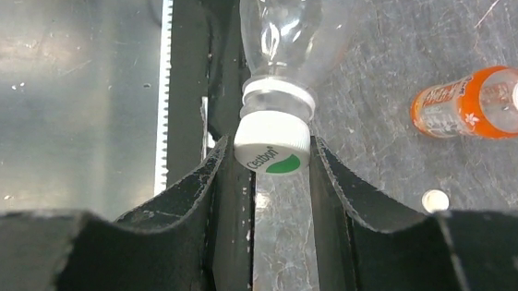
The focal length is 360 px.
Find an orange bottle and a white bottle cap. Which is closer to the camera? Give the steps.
Orange bottle: pixel (497, 103), depth ≈ 28.6 cm
White bottle cap: pixel (271, 143), depth ≈ 12.9 cm
Depths: 12.9 < 28.6
Closer to the camera: white bottle cap
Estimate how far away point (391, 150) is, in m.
0.470
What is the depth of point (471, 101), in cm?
30.7
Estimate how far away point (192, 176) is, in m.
0.102
